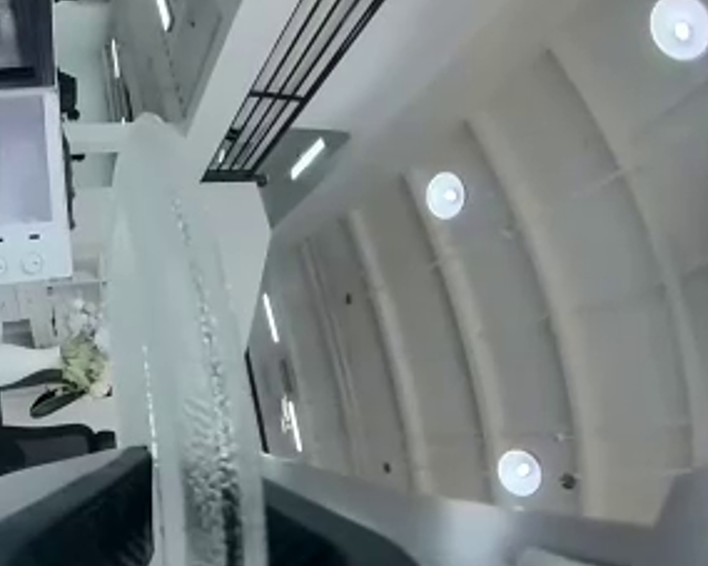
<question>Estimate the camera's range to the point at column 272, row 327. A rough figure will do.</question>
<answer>roughly 21 feet</answer>
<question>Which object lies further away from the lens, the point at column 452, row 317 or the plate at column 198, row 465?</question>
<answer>the point at column 452, row 317</answer>
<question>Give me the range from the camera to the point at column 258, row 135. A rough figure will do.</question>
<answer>roughly 14 feet</answer>
